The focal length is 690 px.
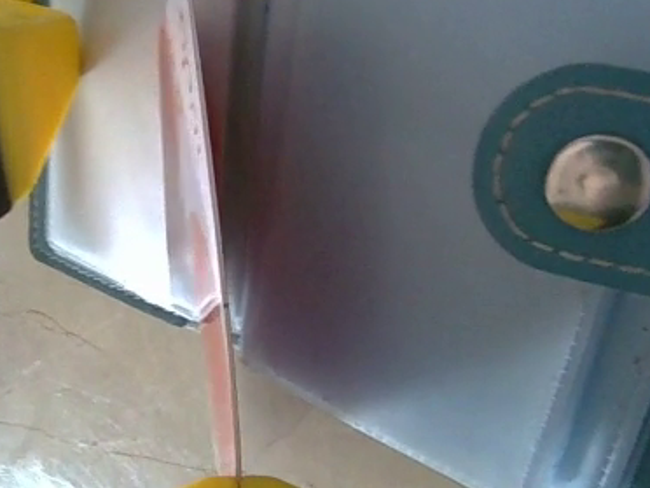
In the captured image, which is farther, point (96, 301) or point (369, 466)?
point (96, 301)

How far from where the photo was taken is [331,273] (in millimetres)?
110

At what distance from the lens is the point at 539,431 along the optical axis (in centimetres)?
10.0

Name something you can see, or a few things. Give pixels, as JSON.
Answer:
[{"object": "orange-red credit card", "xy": [221, 394]}]

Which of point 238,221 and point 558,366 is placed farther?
point 238,221

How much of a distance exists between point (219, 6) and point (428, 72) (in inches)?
1.68

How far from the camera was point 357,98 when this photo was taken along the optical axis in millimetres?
100

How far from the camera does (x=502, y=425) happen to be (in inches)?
3.92

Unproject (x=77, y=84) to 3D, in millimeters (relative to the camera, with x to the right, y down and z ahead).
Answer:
(-55, -36, 148)

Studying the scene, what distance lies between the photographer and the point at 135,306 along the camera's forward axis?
0.160 metres

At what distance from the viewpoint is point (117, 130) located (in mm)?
142

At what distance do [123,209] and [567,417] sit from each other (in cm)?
9.6

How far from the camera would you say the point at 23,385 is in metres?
0.205

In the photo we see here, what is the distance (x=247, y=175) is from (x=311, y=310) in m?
0.025

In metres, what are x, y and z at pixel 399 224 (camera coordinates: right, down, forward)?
(0.010, -0.003, 0.101)

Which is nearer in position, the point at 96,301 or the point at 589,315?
the point at 589,315

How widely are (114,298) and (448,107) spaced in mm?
104

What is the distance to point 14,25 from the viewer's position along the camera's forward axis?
0.369 feet
